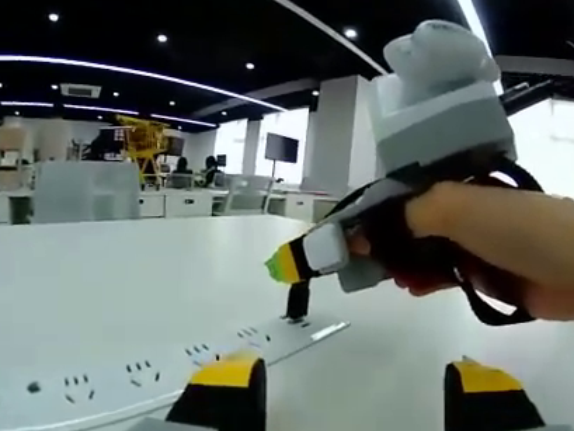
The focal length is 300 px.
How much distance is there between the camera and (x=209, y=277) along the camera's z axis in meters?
0.324

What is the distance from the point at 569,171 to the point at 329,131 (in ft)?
11.703

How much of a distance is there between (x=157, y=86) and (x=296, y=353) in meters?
5.966

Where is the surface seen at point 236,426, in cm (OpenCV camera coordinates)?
(-2.0, 6.6, 7.6)

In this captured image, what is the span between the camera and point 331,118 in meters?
4.075

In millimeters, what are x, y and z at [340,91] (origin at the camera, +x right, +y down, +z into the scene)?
(712, -1788, 3969)

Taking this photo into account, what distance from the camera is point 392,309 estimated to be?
257 mm

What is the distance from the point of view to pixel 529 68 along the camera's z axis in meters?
2.391

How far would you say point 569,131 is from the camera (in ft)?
8.390

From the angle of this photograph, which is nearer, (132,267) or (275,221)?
(132,267)

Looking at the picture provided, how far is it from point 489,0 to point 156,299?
127.22 inches

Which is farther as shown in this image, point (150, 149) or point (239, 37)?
point (239, 37)

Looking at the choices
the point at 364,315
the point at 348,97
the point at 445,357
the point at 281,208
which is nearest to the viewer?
the point at 445,357

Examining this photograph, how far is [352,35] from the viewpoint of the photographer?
291.9cm

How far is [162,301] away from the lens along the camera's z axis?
0.799 ft

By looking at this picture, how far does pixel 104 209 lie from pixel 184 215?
43.61 inches

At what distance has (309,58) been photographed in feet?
13.011

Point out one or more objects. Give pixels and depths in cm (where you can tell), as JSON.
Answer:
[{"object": "white power strip", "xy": [159, 372], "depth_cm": 14.3}, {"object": "white bench", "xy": [45, 296]}]
